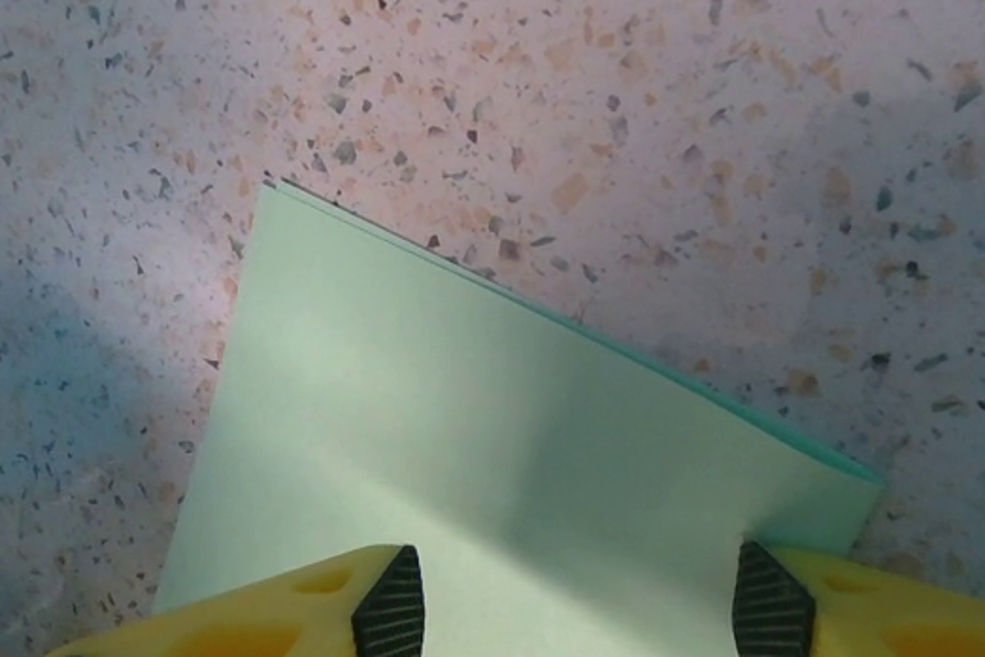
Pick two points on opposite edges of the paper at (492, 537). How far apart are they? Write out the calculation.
Real size ≈ 9.0 cm
Edges: (215, 402), (734, 655)
Size in the image = √((734 − 215)² + (655 − 402)²) = 577 px
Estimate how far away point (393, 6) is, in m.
0.099
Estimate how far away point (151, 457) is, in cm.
13.1
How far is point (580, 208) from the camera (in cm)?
9.4
